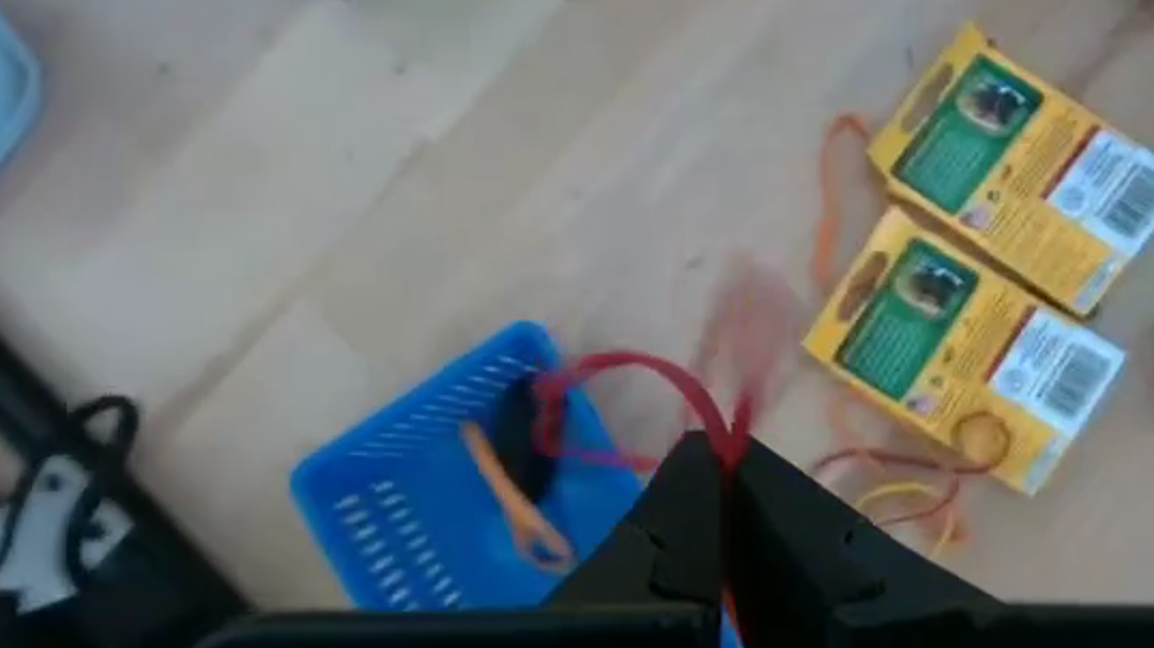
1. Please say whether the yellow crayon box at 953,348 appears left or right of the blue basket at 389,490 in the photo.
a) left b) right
b
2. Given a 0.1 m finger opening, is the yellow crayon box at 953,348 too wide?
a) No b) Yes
a
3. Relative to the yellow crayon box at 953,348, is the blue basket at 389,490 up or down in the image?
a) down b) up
a
